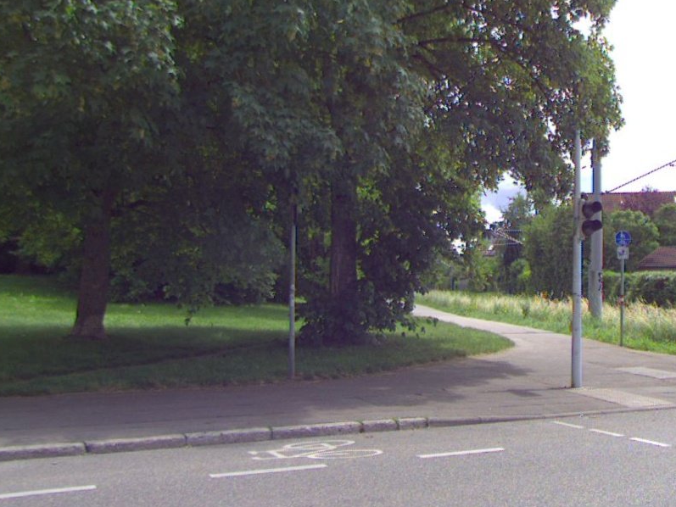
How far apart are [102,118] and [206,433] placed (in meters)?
4.65

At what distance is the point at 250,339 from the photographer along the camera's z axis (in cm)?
1643

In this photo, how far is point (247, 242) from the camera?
12.5m

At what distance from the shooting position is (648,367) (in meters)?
15.0

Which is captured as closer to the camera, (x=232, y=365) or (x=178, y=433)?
(x=178, y=433)

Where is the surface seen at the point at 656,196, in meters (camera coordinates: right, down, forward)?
(28.49, -4.97, 72.84)

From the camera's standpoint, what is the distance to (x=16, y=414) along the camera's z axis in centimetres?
953

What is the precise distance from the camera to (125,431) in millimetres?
8567

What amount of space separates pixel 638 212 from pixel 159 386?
5494 centimetres

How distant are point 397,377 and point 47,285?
77.1ft

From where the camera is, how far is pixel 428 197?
54.7 feet

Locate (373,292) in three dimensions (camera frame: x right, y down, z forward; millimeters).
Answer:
(713, 729, 16396)

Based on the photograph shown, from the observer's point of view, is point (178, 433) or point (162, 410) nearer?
point (178, 433)

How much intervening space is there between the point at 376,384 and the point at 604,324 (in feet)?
46.9

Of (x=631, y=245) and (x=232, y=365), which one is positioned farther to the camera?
(x=631, y=245)

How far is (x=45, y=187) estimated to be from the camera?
38.7 ft

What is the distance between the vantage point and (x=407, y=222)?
634 inches

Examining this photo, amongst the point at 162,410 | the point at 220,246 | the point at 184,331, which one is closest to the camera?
the point at 162,410

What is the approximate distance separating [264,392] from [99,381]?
2309mm

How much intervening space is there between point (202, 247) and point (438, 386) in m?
3.92

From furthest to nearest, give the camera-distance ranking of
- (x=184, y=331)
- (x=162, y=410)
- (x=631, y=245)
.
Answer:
(x=631, y=245) → (x=184, y=331) → (x=162, y=410)

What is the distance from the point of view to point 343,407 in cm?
1002

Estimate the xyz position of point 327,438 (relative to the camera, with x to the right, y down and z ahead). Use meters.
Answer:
(-0.10, 1.85, 8.63)
